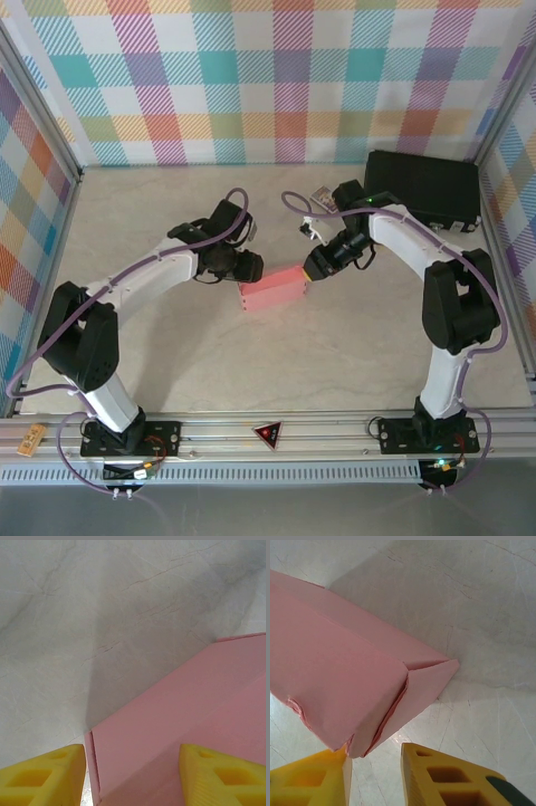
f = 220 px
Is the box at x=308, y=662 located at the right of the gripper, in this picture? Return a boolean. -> false
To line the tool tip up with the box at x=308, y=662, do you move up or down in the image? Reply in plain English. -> Go up.
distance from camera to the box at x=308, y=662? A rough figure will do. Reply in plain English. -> It's roughly 3 in from the lens.
